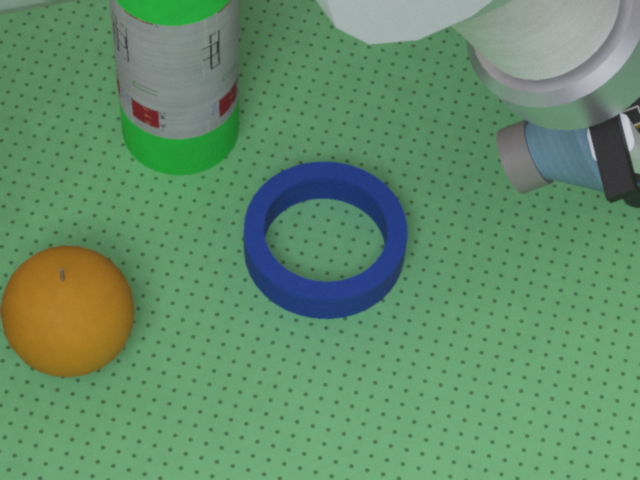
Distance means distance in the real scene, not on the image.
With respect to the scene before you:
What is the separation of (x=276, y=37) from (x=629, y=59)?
58.7cm

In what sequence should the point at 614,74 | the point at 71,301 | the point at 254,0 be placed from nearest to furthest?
the point at 614,74 < the point at 71,301 < the point at 254,0

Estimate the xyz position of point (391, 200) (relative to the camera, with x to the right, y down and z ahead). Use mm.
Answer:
(44, -24, 1140)

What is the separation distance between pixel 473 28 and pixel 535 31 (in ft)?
0.072

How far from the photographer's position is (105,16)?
4.073ft

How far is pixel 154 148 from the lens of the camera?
1.153 m

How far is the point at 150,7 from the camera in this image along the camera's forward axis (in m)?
1.036

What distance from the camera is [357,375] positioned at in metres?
1.100

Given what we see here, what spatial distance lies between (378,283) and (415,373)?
58 mm

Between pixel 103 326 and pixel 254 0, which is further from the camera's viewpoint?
pixel 254 0

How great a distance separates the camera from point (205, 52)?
1076 millimetres

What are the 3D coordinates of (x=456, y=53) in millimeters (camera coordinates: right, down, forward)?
(92, -125, 1235)

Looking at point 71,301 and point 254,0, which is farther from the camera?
point 254,0

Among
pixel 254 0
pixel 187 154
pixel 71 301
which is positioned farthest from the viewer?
pixel 254 0

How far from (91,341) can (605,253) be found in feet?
1.084

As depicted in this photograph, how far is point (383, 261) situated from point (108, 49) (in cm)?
25.3

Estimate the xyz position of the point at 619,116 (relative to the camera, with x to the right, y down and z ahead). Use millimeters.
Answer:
(114, -47, 702)

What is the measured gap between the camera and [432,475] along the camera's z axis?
1.067 metres

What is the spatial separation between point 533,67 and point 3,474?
0.508 m

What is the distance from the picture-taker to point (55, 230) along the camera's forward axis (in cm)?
114.8

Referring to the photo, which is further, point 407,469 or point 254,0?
point 254,0

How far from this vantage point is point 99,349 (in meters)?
1.052

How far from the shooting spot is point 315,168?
1.151 meters
